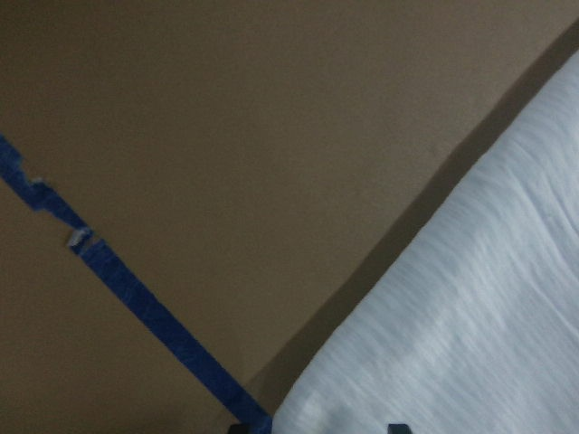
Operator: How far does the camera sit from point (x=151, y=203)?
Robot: 0.151 metres
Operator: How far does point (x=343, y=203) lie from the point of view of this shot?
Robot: 0.165 metres
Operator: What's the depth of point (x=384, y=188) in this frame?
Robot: 0.168 metres
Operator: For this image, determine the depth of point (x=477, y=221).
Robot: 0.174 metres
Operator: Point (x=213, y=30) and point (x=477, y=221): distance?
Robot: 0.128 metres
